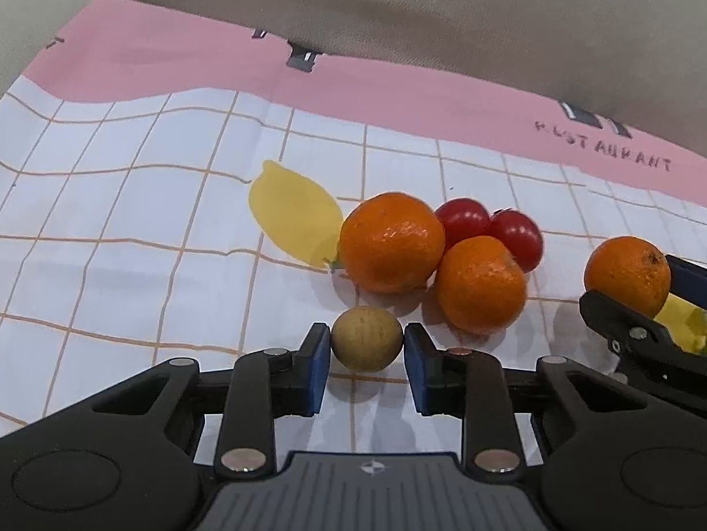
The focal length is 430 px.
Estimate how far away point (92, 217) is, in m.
0.198
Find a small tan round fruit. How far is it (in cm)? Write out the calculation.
Position in the image: (364, 334)
Edges: (367, 306), (367, 372)
Size in the image = 372 − 306 = 66 px
Physical size ≈ 2.4 cm
Depth = focal length × physical size / size in the image = 430 × 2.4 / 66 = 15.6 cm
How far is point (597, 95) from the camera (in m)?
0.392
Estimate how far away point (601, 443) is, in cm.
5.9
